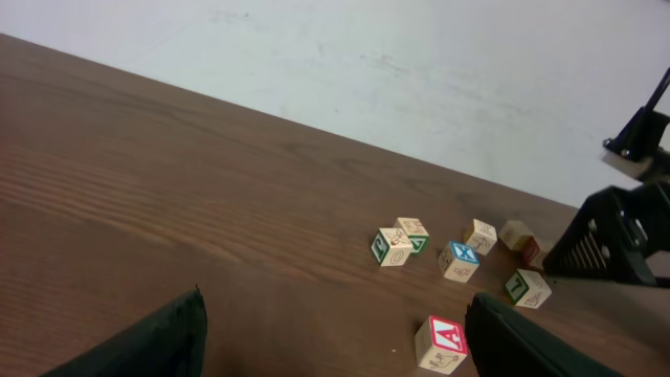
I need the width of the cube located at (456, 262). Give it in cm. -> 3.8
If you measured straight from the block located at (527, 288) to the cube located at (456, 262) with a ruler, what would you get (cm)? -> 8.0
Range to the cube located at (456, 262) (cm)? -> 36.8
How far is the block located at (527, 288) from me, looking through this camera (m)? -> 0.364
